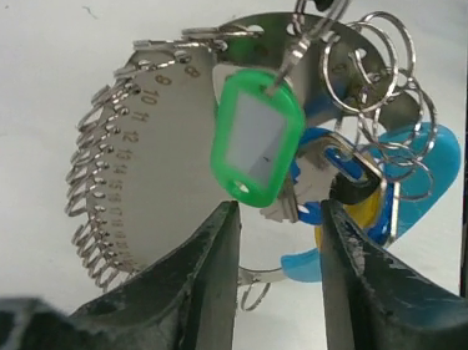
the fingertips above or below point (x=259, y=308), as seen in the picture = above
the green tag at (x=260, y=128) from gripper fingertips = 1.8 inches
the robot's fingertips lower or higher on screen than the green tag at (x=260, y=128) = lower
